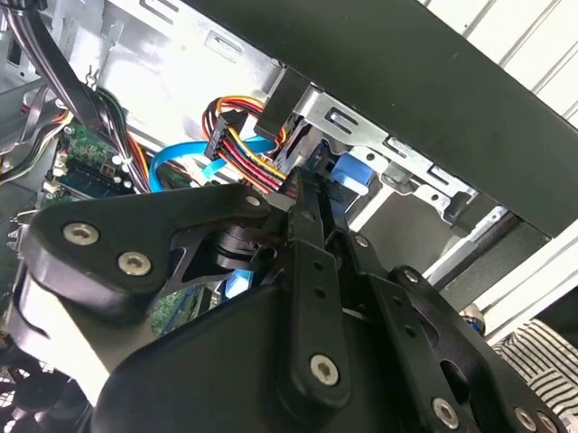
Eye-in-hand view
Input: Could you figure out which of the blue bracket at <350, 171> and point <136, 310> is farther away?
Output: blue bracket at <350, 171>
